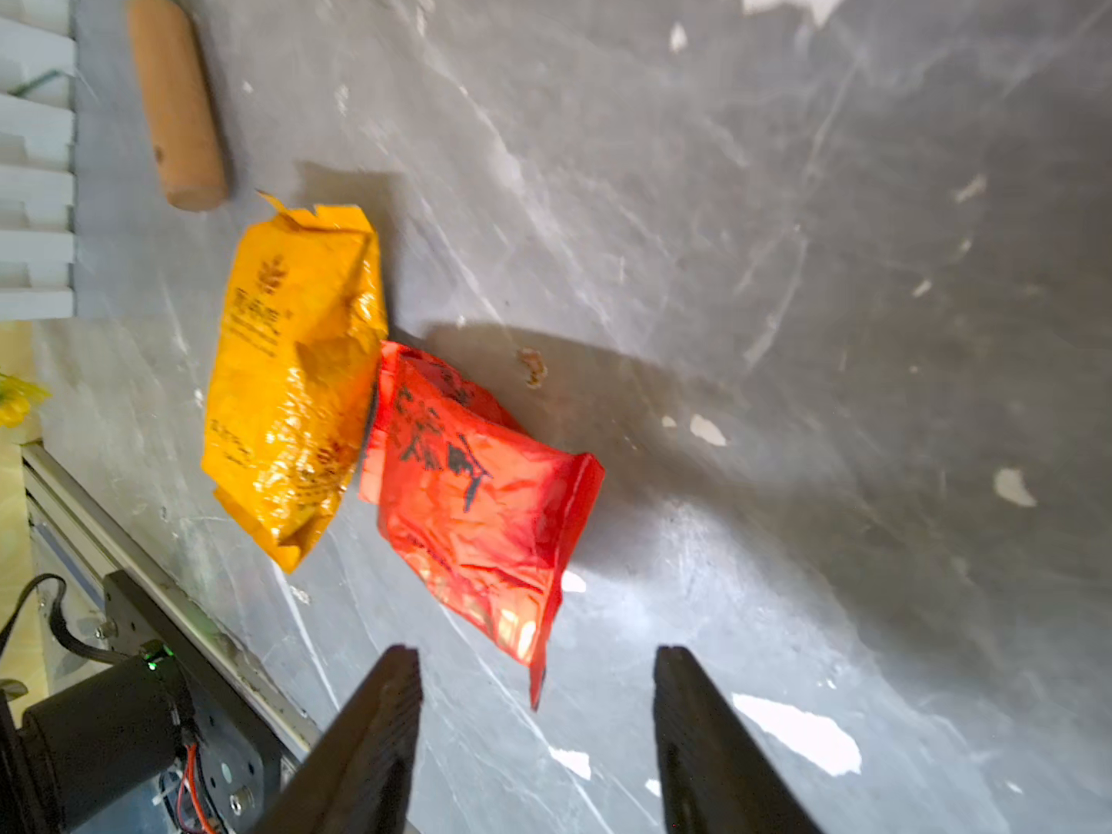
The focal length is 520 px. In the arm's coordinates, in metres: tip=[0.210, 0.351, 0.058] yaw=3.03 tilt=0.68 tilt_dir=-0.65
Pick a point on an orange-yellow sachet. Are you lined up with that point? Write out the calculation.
Orange-yellow sachet: pixel (292, 386)
Spot straight below the gripper: (530, 674)
Offset right in the picture ≈ -0.099 m
Offset up in the picture ≈ 0.039 m
Picture right, in the arm's axes = (cos(yaw), sin(yaw)) = (cos(3.03), sin(3.03)) = (-0.994, 0.111)
Picture up, in the arm's axes = (-sin(yaw), cos(yaw)) = (-0.111, -0.994)
Move = offset right × picture right + offset up × picture up = -0.099 × (-0.994, 0.111) + 0.039 × (-0.111, -0.994) = (0.094, -0.050) m
Goal = tip + move = (0.210, 0.351) + (0.094, -0.050) = (0.304, 0.301) m
Distance to move = √(0.094² + (-0.050)²) = 0.106 m
Lined up (within 0.02 m)? 0.106 ≥ 0.02, so no
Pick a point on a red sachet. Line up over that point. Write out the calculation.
Red sachet: pixel (476, 506)
Spot straight below the gripper: (530, 674)
Offset right in the picture ≈ -0.029 m
Offset up in the picture ≈ 0.018 m
Picture right, in the arm's axes = (cos(yaw), sin(yaw)) = (cos(3.03), sin(3.03)) = (-0.994, 0.111)
Picture up, in the arm's axes = (-sin(yaw), cos(yaw)) = (-0.111, -0.994)
Move = offset right × picture right + offset up × picture up = -0.029 × (-0.994, 0.111) + 0.018 × (-0.111, -0.994) = (0.027, -0.021) m
Goal = tip + move = (0.210, 0.351) + (0.027, -0.021) = (0.237, 0.330) m
Distance to move = √(0.027² + (-0.021)²) = 0.034 m
Already lined up (within 0.02 m)? 0.034 ≥ 0.02, so no
